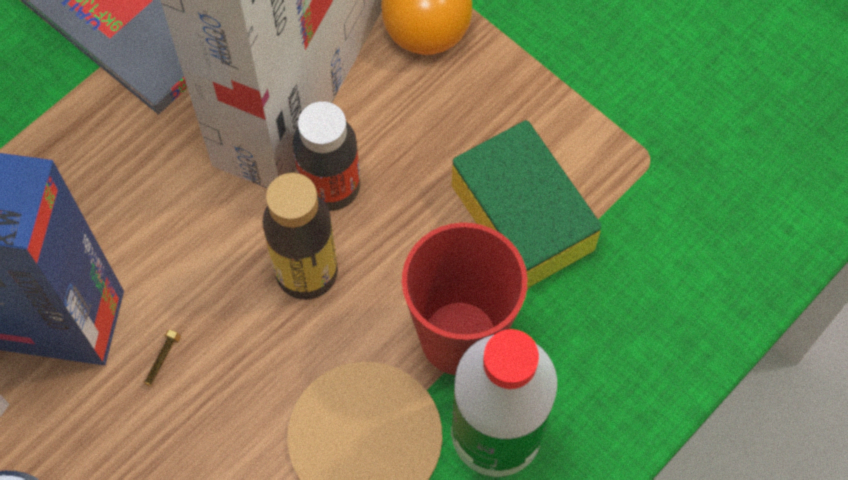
Along the camera's viewing axis, the bolt located at (162, 355) is 89.8 centimeters out.
The camera's distance to the spot at (454, 34) comes out to 96.1 centimeters.
Seen from the camera, the spot at (68, 438) lies at a depth of 88.3 centimeters.
The distance from the bolt located at (162, 355) to the bottle located at (299, 237) is 13.7 centimeters.
Measured from the camera, the farther of the bottle located at (299, 237) and the spot at (28, 148) is the spot at (28, 148).
The camera is separated from the spot at (410, 473) by 87.0 centimeters.
A string stretched from the spot at (28, 148) to the spot at (341, 137) would measure 24.4 centimeters.
The spot at (341, 137) has a depth from the camera of 87.3 centimeters.
